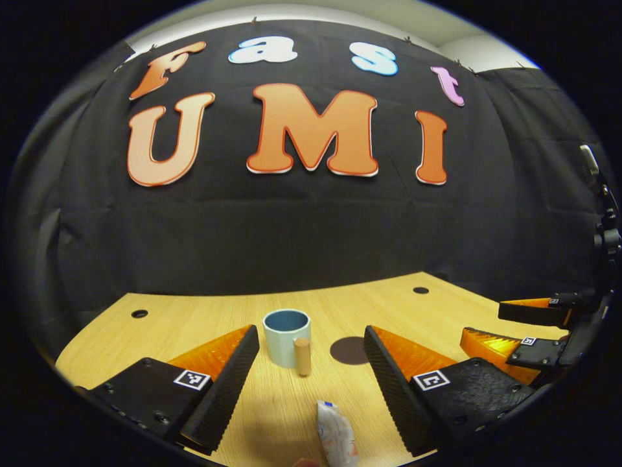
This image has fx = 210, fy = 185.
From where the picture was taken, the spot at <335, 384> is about 23.9 centimetres away.
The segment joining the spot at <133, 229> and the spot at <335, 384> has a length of 73.1 centimetres.
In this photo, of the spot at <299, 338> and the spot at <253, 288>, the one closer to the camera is the spot at <299, 338>.
